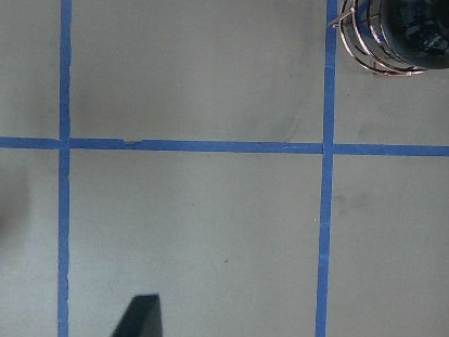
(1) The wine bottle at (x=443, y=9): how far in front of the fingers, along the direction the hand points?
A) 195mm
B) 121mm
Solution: B
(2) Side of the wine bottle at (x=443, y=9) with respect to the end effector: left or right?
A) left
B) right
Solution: B
